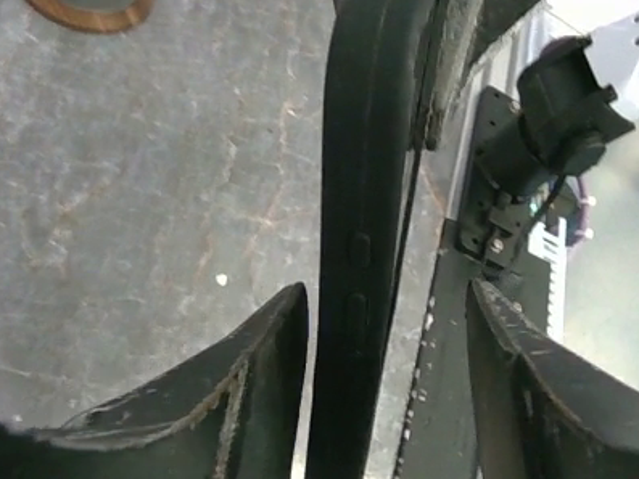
shallower of the point at (166,344) and the phone seen at (367,145): phone seen at (367,145)
the point at (430,214) depth (from camera) (cm): 52.1
spatial distance the point at (123,221) to the phone seen at (367,145) (cm): 35.3
the point at (568,172) depth value (cm): 48.0
greater camera distance (the point at (145,344), the point at (612,259)): point at (612,259)
